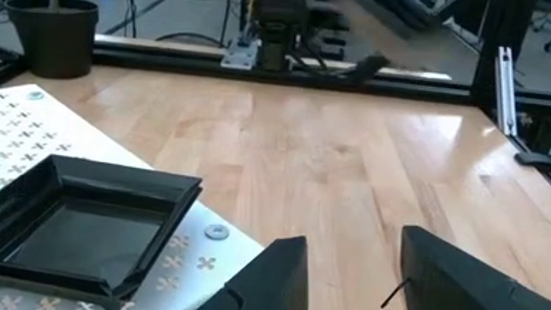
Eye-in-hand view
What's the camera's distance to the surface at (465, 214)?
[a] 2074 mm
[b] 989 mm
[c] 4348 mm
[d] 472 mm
[d] 472 mm
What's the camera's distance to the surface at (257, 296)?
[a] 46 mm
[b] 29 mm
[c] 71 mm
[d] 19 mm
[c] 71 mm
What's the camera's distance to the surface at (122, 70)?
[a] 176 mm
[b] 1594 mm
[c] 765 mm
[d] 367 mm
[c] 765 mm
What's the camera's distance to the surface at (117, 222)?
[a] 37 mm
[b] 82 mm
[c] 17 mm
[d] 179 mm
[d] 179 mm
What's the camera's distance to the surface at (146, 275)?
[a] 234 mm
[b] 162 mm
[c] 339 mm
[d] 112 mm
[b] 162 mm
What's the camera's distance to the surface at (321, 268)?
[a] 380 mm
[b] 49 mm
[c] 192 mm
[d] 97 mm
[a] 380 mm
